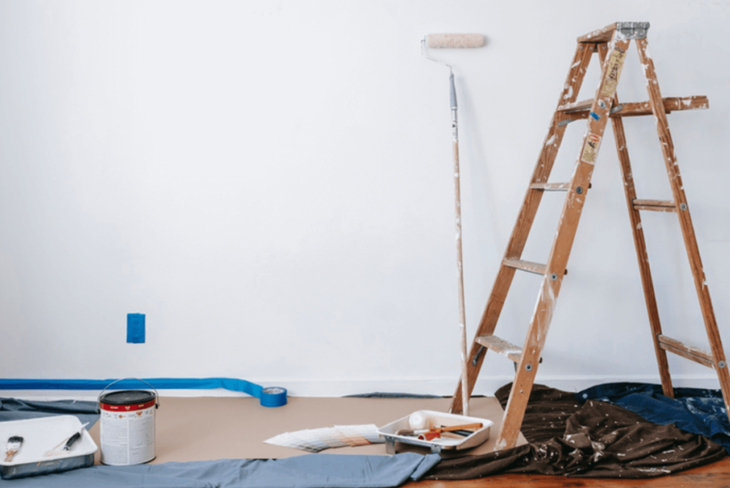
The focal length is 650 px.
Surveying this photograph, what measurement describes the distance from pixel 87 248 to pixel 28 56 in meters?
0.83

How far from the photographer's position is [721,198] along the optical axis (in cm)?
268

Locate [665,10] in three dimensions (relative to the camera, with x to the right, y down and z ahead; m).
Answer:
(1.25, -0.98, 2.64)

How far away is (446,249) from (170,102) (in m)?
1.30

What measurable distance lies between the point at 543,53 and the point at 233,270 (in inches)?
62.1

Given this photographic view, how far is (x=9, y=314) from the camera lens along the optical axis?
275 centimetres

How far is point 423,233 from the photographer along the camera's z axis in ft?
8.88

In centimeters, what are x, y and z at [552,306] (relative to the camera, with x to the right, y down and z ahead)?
(60, 20, 206)

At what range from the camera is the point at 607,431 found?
223 centimetres

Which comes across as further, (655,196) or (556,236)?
(655,196)

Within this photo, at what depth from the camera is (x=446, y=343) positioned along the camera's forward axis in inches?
108

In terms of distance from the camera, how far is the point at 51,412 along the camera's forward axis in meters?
2.53

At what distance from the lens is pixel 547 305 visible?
206 cm

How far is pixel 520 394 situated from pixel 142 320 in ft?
5.19

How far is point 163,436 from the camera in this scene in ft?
7.52

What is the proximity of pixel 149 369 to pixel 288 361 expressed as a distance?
1.91 ft

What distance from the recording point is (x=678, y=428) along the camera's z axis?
2251mm

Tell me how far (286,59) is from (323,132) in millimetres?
338

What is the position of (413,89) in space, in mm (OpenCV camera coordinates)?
(201, -643, 2664)

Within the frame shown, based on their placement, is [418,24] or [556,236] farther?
[418,24]

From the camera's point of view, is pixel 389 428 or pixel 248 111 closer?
pixel 389 428
